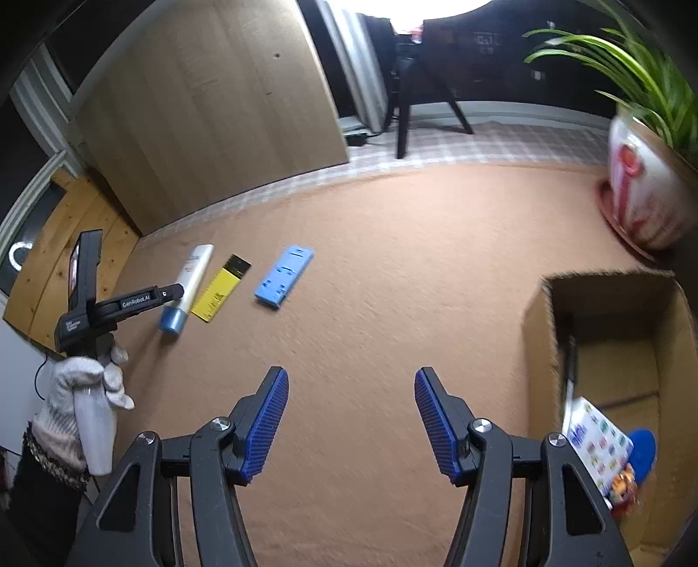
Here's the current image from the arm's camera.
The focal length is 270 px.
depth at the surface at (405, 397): 20 cm
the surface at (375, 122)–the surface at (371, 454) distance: 49 cm
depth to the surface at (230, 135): 35 cm
